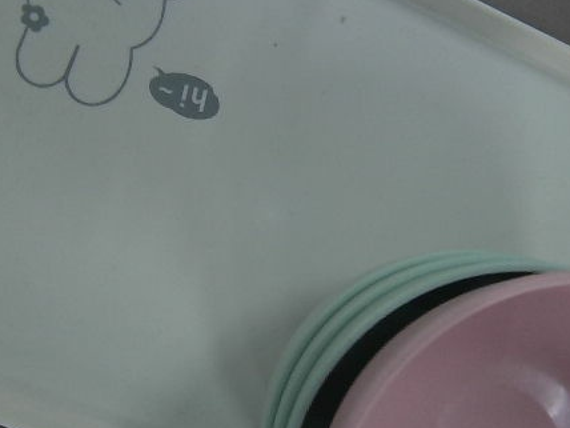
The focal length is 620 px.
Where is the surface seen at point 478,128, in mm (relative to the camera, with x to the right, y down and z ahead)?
(81, -36, 262)

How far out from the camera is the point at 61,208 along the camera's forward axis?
0.772ft

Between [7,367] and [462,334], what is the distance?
0.168 m

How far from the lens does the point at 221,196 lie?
0.245 metres

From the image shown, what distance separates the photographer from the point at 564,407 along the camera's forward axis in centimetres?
20.5

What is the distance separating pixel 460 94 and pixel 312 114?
6.3cm

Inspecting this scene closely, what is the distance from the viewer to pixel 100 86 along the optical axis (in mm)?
235

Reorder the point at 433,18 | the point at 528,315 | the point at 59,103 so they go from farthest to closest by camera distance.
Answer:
1. the point at 433,18
2. the point at 59,103
3. the point at 528,315

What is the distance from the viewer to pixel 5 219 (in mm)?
232

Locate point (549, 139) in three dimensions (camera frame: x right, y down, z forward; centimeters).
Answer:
(11.3, -3.2, 26.7)

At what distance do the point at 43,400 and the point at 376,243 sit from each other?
14.5 cm

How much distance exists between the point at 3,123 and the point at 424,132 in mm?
166

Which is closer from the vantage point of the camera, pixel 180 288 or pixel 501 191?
pixel 180 288

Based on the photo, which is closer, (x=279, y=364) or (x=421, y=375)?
(x=421, y=375)

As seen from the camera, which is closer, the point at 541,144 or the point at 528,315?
the point at 528,315

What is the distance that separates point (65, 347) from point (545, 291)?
0.565ft

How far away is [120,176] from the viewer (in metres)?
0.238

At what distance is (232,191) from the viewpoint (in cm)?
24.6

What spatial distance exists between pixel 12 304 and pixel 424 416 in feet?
0.509

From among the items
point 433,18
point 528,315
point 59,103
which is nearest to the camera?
point 528,315

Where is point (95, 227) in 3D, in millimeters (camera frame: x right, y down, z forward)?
(-73, 5, 238)

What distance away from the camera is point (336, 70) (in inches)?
9.86

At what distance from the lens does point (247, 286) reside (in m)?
0.248
